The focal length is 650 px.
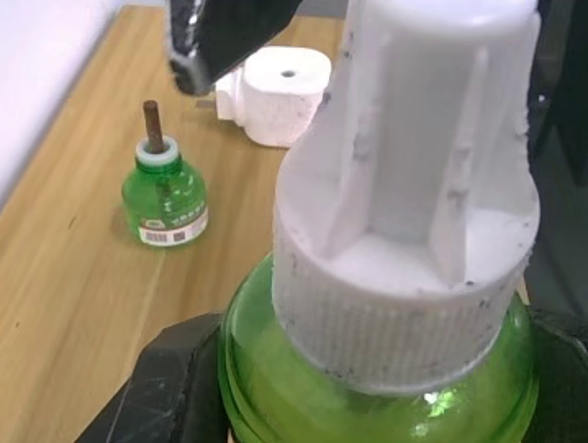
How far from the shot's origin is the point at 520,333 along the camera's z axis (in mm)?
78

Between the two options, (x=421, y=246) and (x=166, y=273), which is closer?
(x=421, y=246)

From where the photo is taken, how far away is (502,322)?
0.07m

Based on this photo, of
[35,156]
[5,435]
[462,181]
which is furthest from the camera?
[35,156]

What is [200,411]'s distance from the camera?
0.232 ft

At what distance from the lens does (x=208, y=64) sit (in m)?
0.07

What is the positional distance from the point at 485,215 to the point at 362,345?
0.056 ft

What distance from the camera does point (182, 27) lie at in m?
0.07

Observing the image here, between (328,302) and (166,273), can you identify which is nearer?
(328,302)

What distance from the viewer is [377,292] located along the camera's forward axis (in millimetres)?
58

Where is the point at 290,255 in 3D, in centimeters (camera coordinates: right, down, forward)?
(0.0, 0.3, 6.3)

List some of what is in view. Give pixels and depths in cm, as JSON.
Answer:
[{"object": "new bottle", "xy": [375, 412], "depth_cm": 6.9}, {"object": "capless green liquid bottle", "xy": [164, 191], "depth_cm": 33.9}, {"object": "white mosquito repellent heater", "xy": [275, 94], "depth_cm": 39.8}]

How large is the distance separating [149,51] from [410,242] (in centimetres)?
48.8

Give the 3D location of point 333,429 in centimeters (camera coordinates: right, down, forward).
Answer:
(0.4, 2.3, 7.0)

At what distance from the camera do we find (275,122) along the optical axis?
0.41 metres

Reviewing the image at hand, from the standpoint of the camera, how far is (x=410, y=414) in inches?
2.72

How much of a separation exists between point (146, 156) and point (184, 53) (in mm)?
274

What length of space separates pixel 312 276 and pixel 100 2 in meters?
0.48
